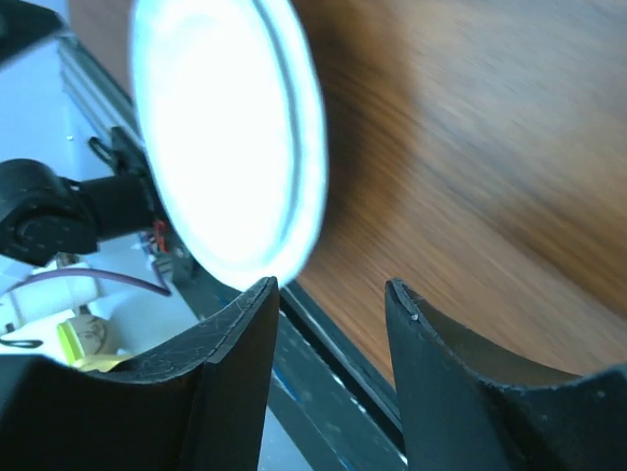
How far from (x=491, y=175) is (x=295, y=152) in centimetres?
8.7

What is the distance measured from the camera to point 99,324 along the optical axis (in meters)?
0.782

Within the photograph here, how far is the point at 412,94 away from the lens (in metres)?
0.191

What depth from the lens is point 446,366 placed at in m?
0.071

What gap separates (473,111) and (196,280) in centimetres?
33.2

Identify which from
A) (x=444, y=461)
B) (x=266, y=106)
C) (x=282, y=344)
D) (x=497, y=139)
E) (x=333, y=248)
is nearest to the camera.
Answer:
(x=444, y=461)

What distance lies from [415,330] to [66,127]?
0.716 metres

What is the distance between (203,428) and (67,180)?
16.61 inches

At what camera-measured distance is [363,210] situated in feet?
0.771

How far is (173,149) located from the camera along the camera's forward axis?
12.01 inches

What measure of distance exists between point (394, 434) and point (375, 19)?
0.244 metres

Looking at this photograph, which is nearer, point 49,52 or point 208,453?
point 208,453

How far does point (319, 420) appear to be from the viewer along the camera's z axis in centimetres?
32.9

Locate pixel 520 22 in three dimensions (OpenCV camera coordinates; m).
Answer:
(0.075, -0.077, 0.148)

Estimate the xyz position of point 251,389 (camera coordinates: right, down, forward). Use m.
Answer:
(-0.015, 0.038, 0.104)

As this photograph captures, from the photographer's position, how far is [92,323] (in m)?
0.776

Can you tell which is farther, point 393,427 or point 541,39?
point 393,427

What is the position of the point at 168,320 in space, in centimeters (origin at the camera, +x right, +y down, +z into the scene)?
(-18.3, 10.8, 54.4)

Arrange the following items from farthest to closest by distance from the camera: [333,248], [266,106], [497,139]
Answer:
1. [333,248]
2. [266,106]
3. [497,139]

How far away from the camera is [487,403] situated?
0.163ft

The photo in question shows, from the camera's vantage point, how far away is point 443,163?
18.8cm

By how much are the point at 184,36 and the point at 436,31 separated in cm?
15.4

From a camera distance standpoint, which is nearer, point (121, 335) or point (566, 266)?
point (566, 266)
